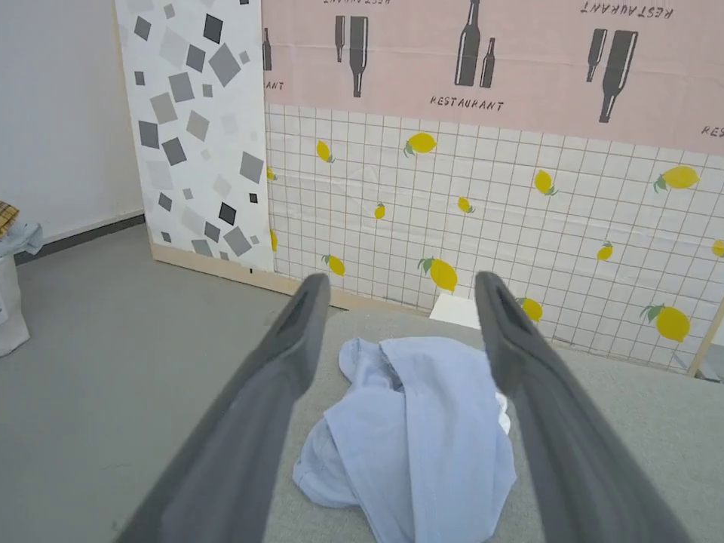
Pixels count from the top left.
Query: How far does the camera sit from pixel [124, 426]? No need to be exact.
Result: Depth: 85 centimetres.
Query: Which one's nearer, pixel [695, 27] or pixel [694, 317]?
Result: Pixel [695, 27] is nearer.
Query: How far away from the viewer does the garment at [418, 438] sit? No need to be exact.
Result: It's 30 centimetres away.
